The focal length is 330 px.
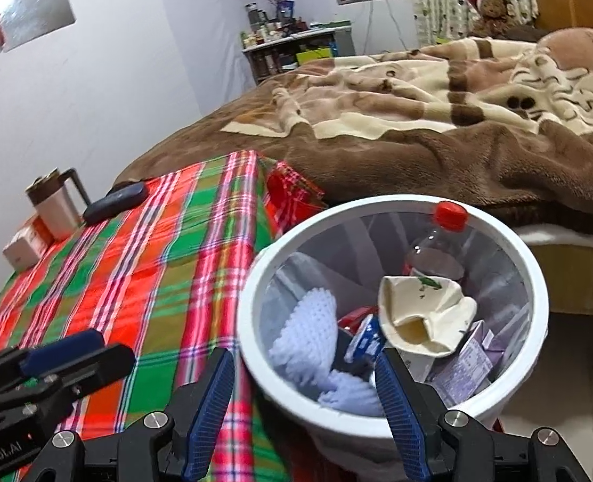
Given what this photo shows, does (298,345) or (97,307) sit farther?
(97,307)

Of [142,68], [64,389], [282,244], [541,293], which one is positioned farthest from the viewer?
[142,68]

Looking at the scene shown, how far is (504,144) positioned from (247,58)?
224.1cm

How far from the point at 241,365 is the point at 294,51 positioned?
251.4 centimetres

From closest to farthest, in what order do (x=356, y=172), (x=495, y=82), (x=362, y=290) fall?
(x=362, y=290)
(x=356, y=172)
(x=495, y=82)

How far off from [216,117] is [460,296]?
2.829 ft

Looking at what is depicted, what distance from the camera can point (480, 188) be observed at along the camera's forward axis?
0.433 metres

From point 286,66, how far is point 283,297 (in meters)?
2.343

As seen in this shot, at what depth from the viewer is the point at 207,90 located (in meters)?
1.861

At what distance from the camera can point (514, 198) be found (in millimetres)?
413

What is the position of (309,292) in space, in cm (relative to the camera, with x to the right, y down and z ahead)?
(1.2, 4.8, 30.9)

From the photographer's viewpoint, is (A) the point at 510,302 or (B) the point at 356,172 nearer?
(A) the point at 510,302

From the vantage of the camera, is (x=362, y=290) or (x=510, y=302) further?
(x=362, y=290)

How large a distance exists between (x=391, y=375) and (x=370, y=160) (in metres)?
0.469

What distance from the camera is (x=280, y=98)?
0.897 m

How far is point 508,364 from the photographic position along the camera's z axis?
0.584 ft

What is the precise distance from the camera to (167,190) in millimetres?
541

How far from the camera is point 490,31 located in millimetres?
1633

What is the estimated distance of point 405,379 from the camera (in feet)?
0.301

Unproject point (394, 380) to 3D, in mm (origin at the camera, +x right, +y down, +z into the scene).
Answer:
(31, 43, 93)

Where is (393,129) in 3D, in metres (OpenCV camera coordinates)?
(0.189, -0.224, 0.607)

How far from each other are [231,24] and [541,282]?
8.283 feet

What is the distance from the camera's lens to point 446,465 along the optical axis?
59 mm
